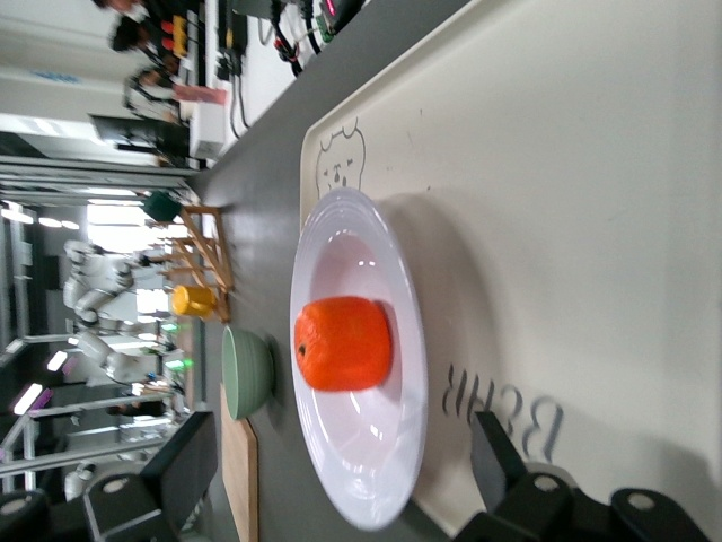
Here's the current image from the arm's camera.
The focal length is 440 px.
Give your best guess for how wide the orange is. Tell me briefly.
The real width of the orange is roughly 6.3 cm.

How far off is the orange at (344, 344) from the plate at (359, 434)? Answer in a sentence.
In the real scene, the plate and the orange are separated by 8.1 cm, point to point.

